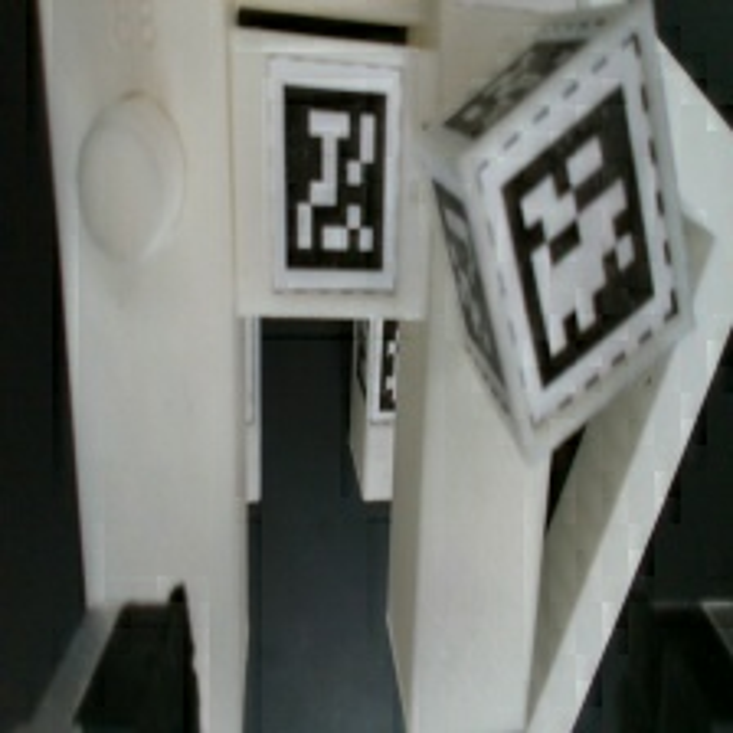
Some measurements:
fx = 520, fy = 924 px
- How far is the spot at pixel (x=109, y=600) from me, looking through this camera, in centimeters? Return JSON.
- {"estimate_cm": 10.6}
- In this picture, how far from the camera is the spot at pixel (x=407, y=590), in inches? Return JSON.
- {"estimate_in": 5.0}
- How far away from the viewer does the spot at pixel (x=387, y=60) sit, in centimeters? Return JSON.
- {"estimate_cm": 9.9}
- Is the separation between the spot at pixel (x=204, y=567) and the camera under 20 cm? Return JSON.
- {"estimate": true}
